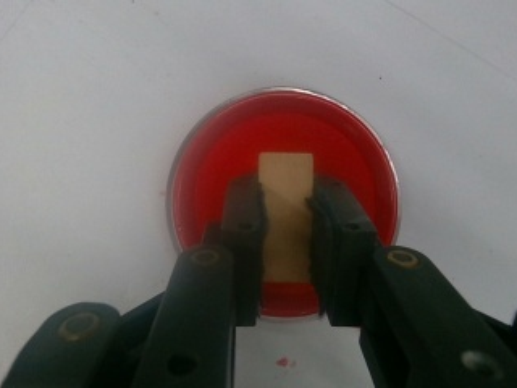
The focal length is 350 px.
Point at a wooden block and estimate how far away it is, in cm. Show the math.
Pixel: (285, 168)
Edges: (285, 154), (285, 282)
Apparent size = 282 − 154 = 128 px
Physical size ≈ 3.3 cm
Distance = focal length × physical size / apparent size = 350 × 3.3 / 128 = 9.0 cm
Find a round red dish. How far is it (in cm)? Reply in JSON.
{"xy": [280, 118], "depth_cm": 12.1}
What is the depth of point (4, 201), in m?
0.127
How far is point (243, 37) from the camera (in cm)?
13.6
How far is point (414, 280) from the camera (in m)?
0.065
